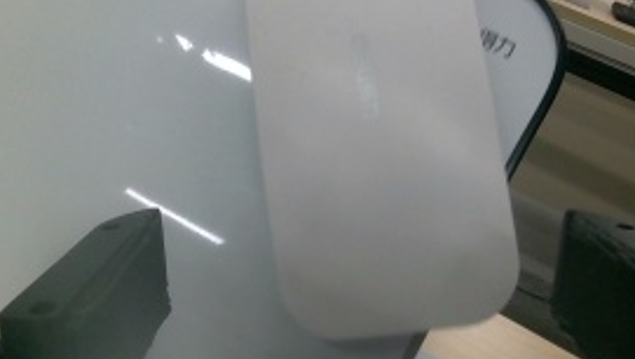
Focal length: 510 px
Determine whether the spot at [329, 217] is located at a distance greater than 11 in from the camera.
No.
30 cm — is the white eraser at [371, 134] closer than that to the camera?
Yes.
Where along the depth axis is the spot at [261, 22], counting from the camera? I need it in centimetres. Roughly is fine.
16
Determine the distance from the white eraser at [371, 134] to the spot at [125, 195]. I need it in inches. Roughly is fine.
3
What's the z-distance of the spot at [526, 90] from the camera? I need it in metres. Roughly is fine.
0.15
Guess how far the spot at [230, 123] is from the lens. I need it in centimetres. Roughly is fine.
17
